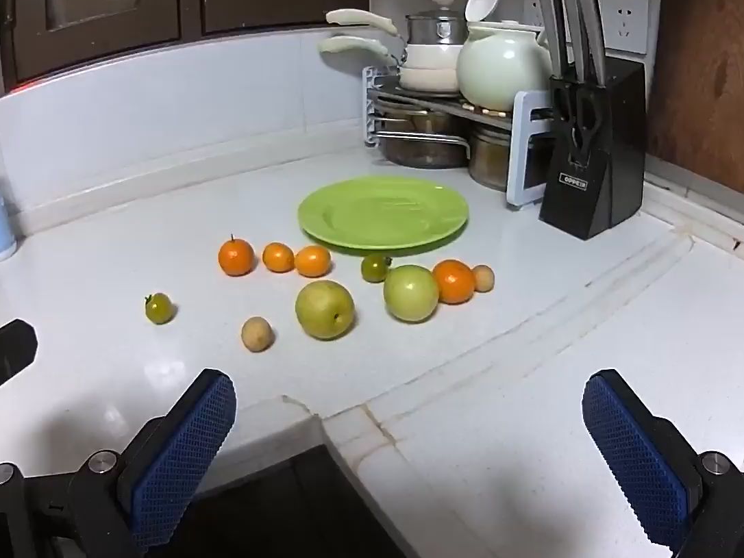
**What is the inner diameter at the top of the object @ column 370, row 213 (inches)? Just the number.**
7.6

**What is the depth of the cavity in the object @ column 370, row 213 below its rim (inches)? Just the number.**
0.6

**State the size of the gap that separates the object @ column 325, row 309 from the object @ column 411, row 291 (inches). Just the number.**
1.2

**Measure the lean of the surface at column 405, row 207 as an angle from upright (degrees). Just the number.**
87

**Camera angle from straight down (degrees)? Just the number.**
56

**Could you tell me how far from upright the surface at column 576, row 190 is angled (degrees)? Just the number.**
7

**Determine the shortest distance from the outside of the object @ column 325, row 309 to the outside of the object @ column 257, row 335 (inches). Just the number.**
0.9

